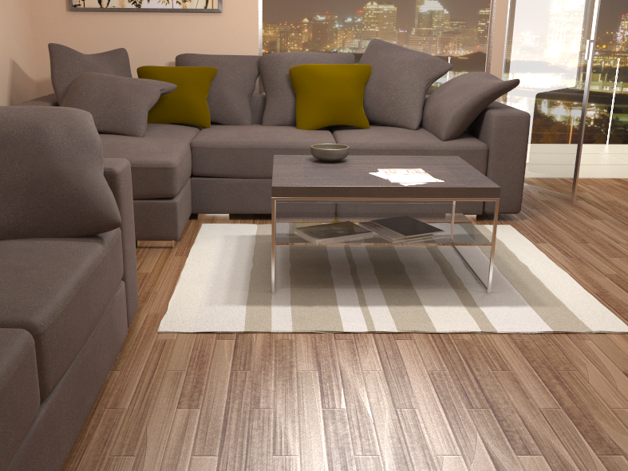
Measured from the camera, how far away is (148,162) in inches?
162

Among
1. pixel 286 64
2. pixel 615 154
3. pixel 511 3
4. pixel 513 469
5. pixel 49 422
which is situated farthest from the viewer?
pixel 615 154

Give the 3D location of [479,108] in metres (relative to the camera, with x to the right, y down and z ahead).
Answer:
(1.13, -0.87, 4.88)

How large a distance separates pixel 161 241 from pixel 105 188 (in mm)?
1657

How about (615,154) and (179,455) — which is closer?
(179,455)

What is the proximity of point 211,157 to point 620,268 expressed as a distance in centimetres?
262

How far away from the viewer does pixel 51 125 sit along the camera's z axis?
2.64m

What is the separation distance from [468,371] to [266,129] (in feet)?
9.06

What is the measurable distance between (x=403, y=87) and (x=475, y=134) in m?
0.63

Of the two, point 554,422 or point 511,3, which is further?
point 511,3

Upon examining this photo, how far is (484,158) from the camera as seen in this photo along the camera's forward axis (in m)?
4.84

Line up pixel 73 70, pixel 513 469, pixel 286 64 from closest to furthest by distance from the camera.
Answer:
1. pixel 513 469
2. pixel 73 70
3. pixel 286 64

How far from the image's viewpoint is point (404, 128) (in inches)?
204

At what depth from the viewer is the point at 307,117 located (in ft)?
17.0

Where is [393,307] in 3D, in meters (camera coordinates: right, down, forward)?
(0.38, 0.35, 3.40)

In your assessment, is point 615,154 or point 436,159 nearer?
point 436,159

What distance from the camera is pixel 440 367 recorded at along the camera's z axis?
2.84 m

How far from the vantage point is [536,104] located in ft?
19.1

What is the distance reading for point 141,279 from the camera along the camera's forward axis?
3.74 meters

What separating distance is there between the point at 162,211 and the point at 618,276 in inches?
102

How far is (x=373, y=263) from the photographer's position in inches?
159

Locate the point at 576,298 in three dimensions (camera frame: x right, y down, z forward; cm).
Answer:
(131, 31, 357)

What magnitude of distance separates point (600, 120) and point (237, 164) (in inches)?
270
